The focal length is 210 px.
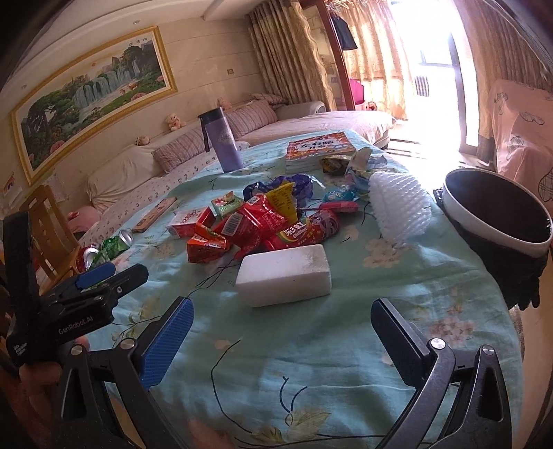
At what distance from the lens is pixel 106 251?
0.363 meters

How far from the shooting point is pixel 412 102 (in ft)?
7.925

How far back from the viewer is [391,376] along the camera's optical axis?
114 millimetres

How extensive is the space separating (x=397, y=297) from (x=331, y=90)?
2.711 meters

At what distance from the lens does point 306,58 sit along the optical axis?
185.7 cm

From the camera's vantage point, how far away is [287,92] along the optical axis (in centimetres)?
241.8

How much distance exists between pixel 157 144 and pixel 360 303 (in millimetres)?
2423

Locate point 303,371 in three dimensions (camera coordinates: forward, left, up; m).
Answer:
(0.138, -0.017, -0.102)

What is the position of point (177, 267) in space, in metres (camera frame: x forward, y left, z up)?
(0.296, 0.157, -0.046)

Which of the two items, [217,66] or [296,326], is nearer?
[296,326]

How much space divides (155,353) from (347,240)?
22.6 cm

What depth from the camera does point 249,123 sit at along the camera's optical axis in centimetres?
209.9

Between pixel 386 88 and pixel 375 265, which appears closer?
pixel 375 265

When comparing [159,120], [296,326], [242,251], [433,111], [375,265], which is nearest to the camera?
[296,326]

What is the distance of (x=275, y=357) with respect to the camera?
0.500 feet

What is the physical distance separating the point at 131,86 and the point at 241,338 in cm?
273.9

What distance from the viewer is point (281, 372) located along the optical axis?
14.1 cm

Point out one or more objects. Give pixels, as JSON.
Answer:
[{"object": "wooden chair", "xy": [45, 225]}, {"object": "white foam net", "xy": [397, 207]}, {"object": "black-lined trash bin", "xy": [498, 211]}]
